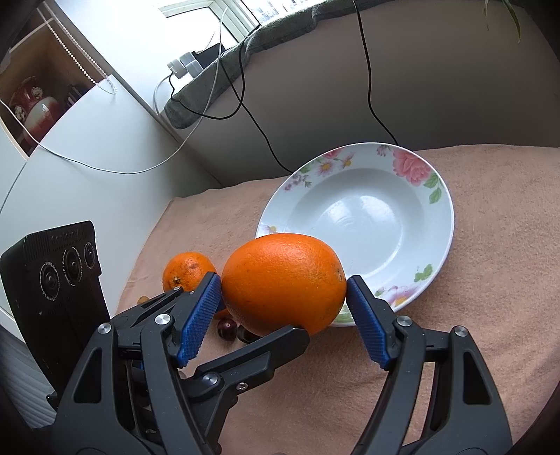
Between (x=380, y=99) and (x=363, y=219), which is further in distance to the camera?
(x=380, y=99)

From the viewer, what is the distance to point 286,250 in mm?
103

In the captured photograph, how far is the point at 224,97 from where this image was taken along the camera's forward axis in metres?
0.364

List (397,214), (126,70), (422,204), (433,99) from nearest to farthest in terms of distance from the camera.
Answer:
(422,204) → (397,214) → (433,99) → (126,70)

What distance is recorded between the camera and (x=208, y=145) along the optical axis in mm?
510

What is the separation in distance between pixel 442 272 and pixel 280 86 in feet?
1.155

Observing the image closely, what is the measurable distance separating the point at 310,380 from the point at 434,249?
0.134 m

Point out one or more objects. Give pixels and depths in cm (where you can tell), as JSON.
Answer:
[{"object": "white cabinet", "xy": [87, 139]}, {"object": "white floral plate", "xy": [364, 209], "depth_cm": 19.6}, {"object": "large orange", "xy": [283, 286], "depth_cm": 9.4}]

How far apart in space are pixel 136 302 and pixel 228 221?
0.273 m

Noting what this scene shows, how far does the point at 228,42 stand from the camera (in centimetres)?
74.3

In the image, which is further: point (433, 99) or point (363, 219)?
point (433, 99)

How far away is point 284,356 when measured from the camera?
0.084 meters

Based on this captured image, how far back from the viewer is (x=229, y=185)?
2.082 feet

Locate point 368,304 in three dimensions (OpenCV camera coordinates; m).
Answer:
(0.039, 0.037, 0.085)

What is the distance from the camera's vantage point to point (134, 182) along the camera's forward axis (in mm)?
429

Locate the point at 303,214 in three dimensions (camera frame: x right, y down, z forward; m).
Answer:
(0.023, -0.007, 0.226)

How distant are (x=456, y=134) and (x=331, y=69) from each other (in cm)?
24.8

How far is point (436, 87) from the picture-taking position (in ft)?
0.720
